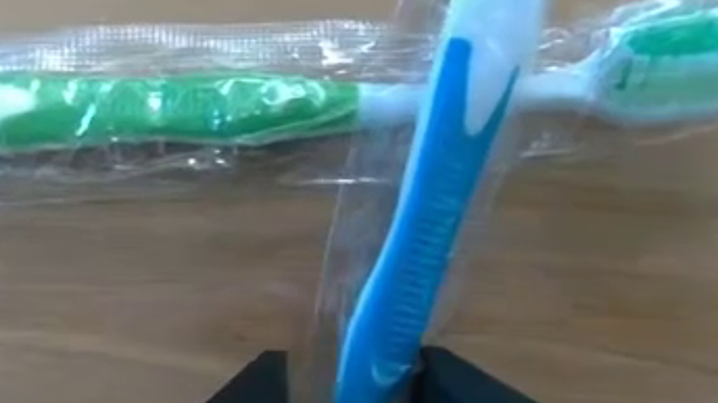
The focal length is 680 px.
Is a rightward move in the image the correct choice for getting from the blue-handled toothbrush located at (422,236) to the green-handled toothbrush located at (142,107)? no
Rotating the picture 90 degrees counterclockwise, which would sit farther right, the green-handled toothbrush located at (142,107) or the blue-handled toothbrush located at (422,236)? the blue-handled toothbrush
If y coordinates were measured upward from the bottom edge of the photo, which of the green-handled toothbrush located at (142,107) or the blue-handled toothbrush located at (422,236) would have the smaller y? the blue-handled toothbrush
Is pulling the blue-handled toothbrush located at (422,236) to the left in the photo a way to move it away from the green-handled toothbrush located at (142,107)? no
